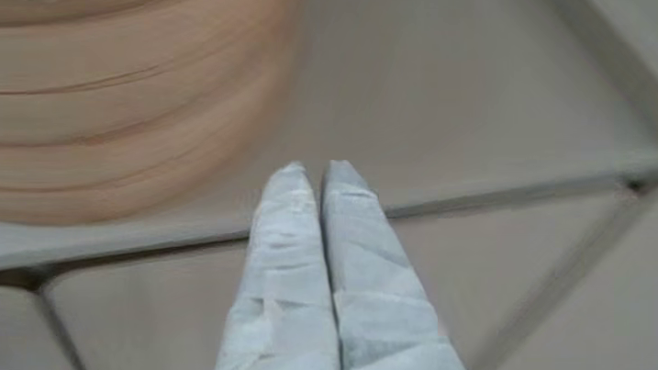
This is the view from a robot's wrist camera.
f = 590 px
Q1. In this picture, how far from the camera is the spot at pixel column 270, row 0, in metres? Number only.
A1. 0.347

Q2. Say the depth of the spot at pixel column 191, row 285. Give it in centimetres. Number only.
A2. 38.7

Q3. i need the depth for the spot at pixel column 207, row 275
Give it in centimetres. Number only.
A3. 37.6

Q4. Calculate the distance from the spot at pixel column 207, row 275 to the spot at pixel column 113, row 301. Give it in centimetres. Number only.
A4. 6.7

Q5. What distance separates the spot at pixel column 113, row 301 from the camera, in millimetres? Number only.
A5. 378

